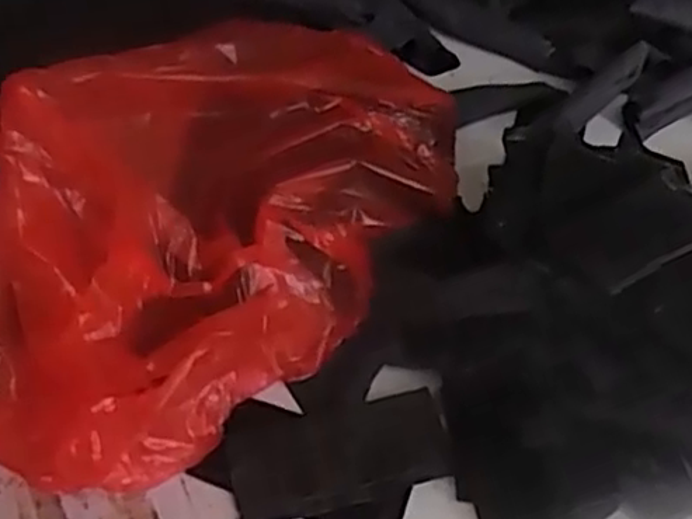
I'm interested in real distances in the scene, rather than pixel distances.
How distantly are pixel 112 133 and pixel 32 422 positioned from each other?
0.585ft

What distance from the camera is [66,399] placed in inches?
16.52

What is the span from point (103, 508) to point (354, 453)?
0.135 metres

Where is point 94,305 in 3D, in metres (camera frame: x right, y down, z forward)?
(-0.123, 0.022, 0.417)

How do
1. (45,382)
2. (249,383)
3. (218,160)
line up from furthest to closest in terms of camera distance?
(218,160) → (249,383) → (45,382)

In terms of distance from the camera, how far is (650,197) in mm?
521

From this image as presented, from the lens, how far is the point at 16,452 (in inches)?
16.39

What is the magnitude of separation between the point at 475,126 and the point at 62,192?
0.342m

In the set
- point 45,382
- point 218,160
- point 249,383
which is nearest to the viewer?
point 45,382

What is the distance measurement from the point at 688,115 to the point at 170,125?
0.402 m

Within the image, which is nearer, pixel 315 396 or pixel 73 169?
pixel 73 169

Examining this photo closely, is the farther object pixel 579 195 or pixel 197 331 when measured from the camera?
pixel 579 195

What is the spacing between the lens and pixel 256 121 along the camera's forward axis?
56.7cm

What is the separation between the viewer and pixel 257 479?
1.530ft

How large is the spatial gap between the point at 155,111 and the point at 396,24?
13.59 inches

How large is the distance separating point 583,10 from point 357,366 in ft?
1.271

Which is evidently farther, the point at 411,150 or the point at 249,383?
the point at 411,150

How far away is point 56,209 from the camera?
0.446 m

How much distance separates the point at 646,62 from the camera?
67.9 centimetres

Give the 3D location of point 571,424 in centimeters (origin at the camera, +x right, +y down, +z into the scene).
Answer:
(11.5, 8.3, 44.5)

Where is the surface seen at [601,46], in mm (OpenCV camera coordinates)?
(214, -178, 699)

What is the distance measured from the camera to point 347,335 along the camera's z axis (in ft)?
1.672

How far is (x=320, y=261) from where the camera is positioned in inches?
20.59
